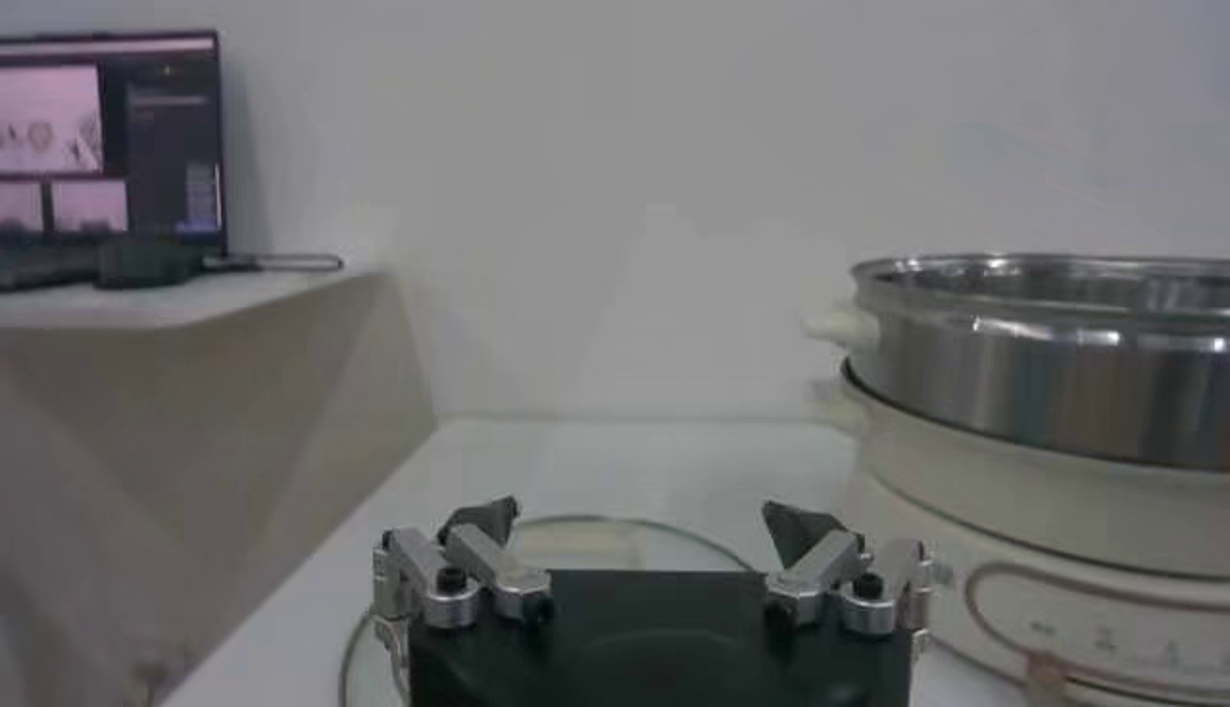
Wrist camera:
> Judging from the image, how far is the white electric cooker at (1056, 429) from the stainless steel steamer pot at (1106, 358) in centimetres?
4.2
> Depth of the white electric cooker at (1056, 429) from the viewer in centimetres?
32.0
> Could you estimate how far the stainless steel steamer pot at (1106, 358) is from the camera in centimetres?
30.2
